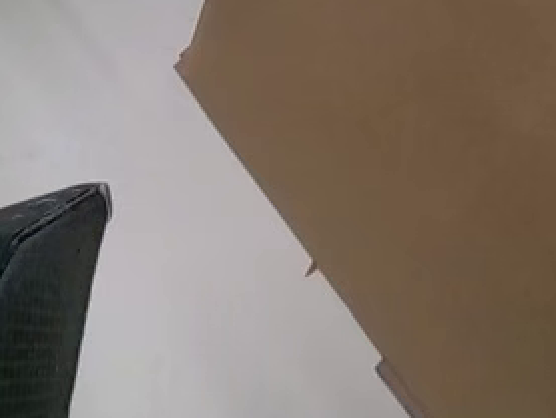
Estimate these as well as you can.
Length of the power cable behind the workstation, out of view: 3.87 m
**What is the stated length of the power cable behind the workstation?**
The stated length of the power cable is 3.87 m.

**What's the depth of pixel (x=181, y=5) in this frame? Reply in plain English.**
Seen from the camera, pixel (x=181, y=5) lies at a depth of 0.340 m.

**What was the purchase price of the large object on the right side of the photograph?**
The photograph cannot show its price.

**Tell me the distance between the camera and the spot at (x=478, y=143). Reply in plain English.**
The camera sees the spot at (x=478, y=143) at a depth of 0.212 m.

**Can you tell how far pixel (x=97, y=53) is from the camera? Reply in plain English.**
As far as I can tell, pixel (x=97, y=53) is 0.328 m from the camera.

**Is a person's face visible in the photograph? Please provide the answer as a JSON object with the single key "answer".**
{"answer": "no"}

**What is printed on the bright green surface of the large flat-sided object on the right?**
The large object on the right is brown rather than bright green, and no printing is visible on it.

